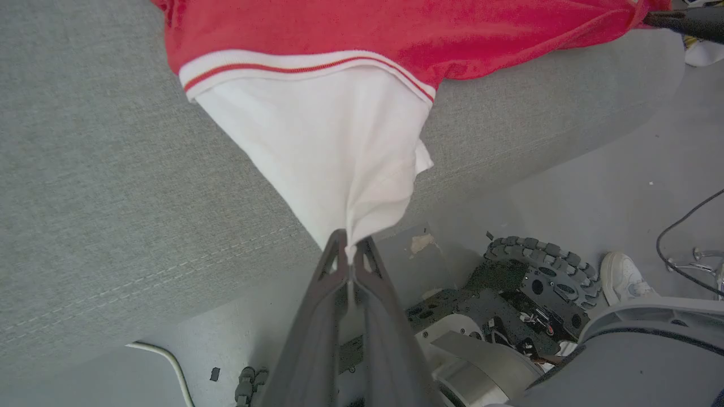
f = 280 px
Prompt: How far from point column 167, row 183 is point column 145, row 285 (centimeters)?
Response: 6.5 centimeters

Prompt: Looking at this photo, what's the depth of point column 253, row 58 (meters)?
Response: 0.163 meters

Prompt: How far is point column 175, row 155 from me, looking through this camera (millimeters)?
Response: 164 millimeters

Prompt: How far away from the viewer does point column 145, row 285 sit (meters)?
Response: 0.166 meters

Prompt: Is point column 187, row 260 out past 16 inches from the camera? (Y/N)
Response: N

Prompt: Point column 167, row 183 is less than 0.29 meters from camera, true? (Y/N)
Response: Y

